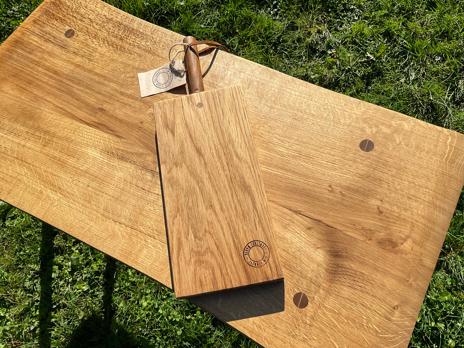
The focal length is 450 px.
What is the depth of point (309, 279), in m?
0.749
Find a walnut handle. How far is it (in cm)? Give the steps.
Position in the image: (193, 66)
Opposite edges: (188, 36), (196, 92)
Size in pixels = √((196 − 188)² + (92 − 36)²) = 57 px
Physical size ≈ 10.5 cm
Distance = focal length × physical size ÷ size in pixels = 450 × 10.5 ÷ 57 = 82.9 cm
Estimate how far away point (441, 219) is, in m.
0.771
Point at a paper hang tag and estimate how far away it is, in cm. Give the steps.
Position in the image: (161, 80)
Opposite edges: (140, 87), (184, 72)
Size in pixels = √((184 − 140)² + (87 − 72)²) = 46 px
Physical size ≈ 9.0 cm
Distance = focal length × physical size ÷ size in pixels = 450 × 9.0 ÷ 46 = 88.0 cm
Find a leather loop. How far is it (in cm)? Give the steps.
Position in the image: (208, 47)
Opposite edges: (188, 44), (226, 47)
Size in pixels = √((226 − 188)² + (47 − 44)²) = 38 px
Physical size ≈ 7.4 cm
Distance = focal length × physical size ÷ size in pixels = 450 × 7.4 ÷ 38 = 87.6 cm
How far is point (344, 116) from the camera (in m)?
0.828
